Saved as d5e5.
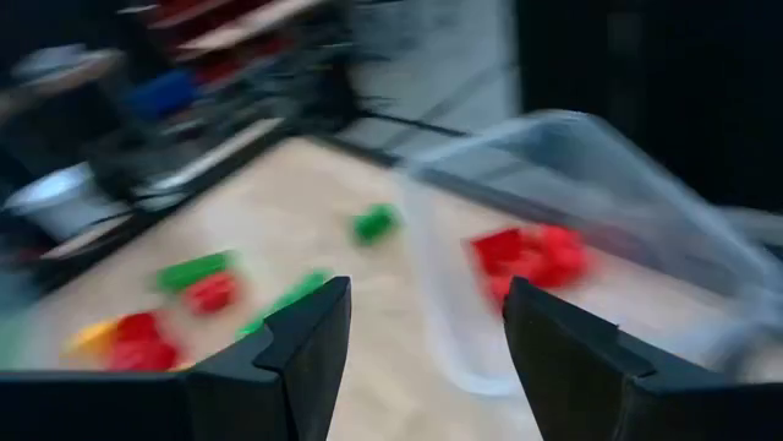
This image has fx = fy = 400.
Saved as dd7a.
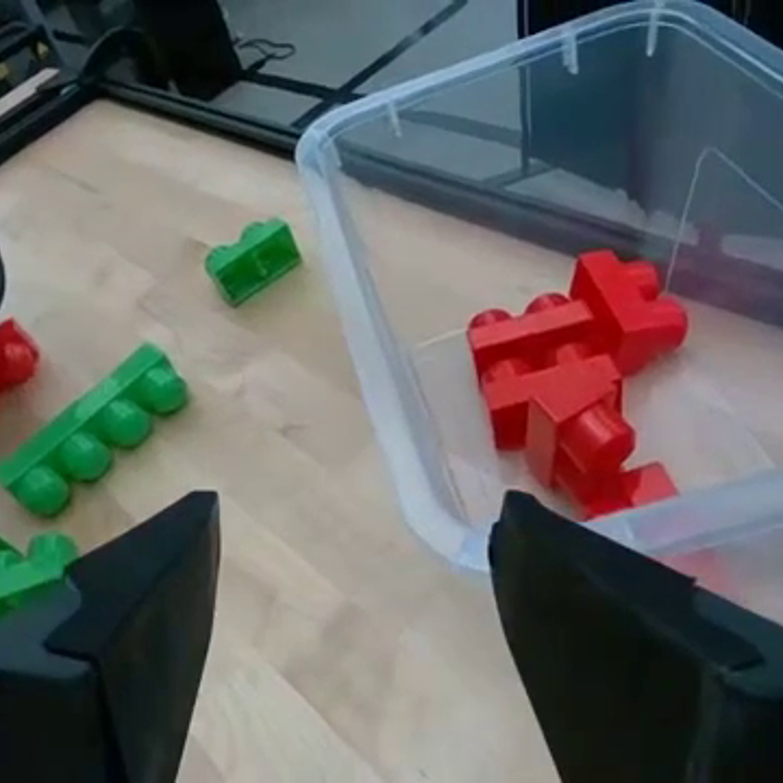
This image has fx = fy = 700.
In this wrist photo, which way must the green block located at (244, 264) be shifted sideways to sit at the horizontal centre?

right

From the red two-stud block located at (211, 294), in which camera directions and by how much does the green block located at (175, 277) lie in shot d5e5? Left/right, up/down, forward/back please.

7.9 centimeters left, 1.5 centimeters up, 5.5 centimeters forward

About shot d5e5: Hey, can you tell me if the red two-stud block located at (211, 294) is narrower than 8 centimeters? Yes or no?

yes

